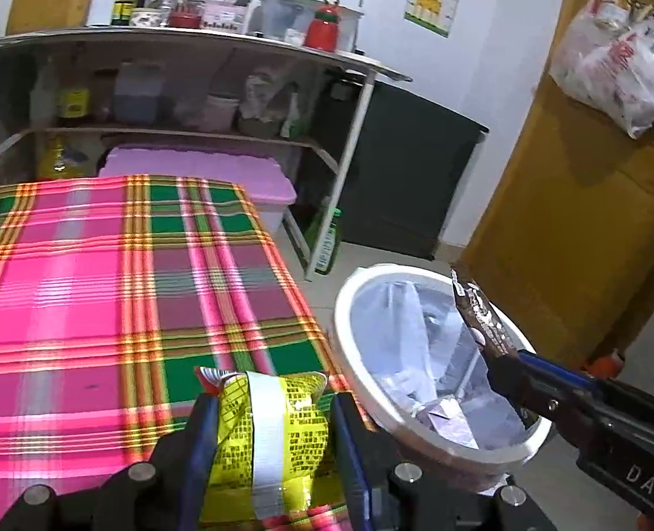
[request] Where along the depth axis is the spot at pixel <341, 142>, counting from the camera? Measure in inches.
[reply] approximately 45.2 inches
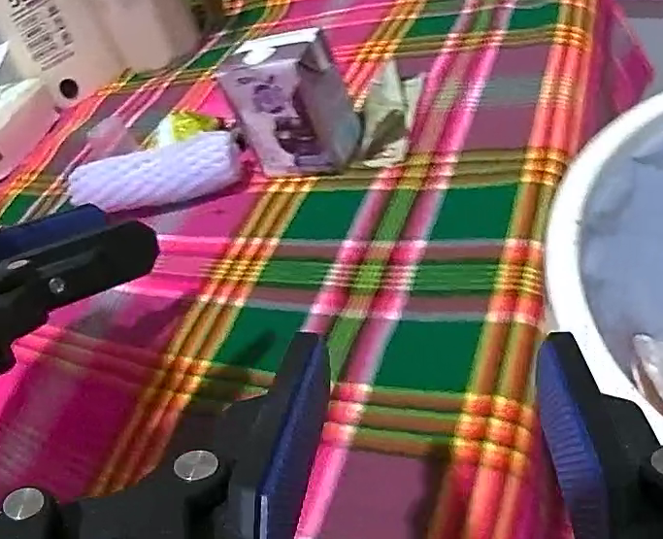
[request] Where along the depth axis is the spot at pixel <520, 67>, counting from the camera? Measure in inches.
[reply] approximately 12.8 inches
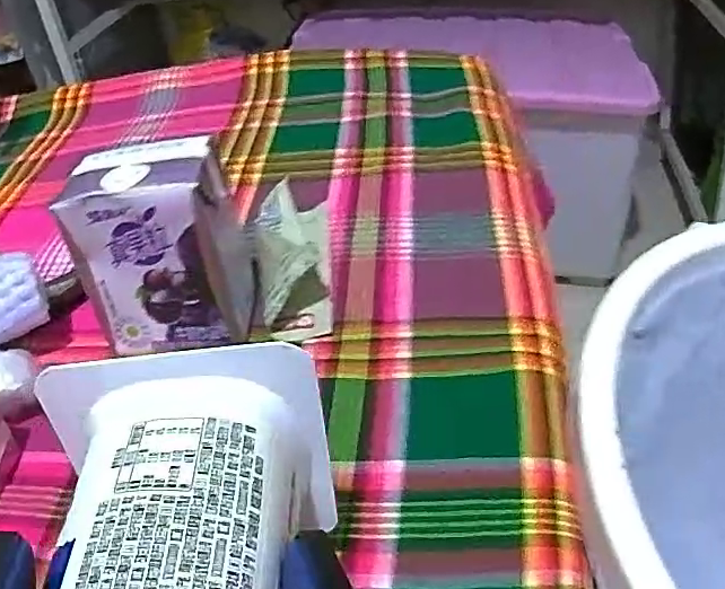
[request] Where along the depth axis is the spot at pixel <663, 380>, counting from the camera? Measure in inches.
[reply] approximately 10.6 inches
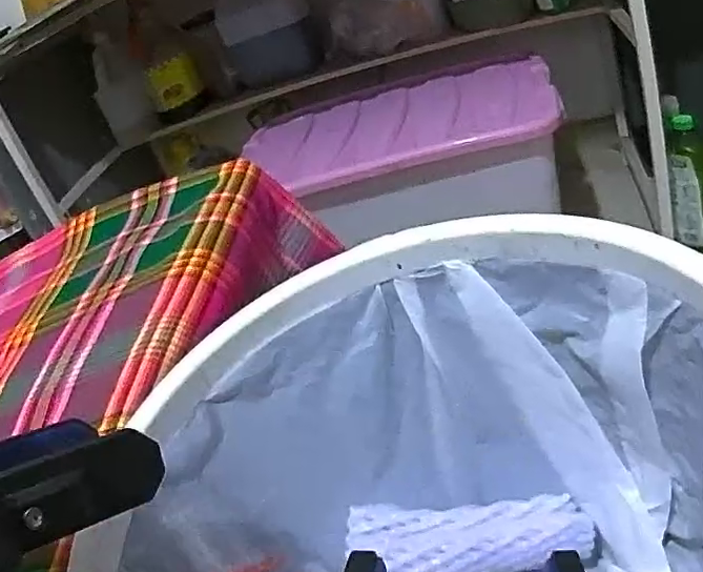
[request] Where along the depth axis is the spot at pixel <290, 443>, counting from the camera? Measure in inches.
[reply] approximately 10.8 inches
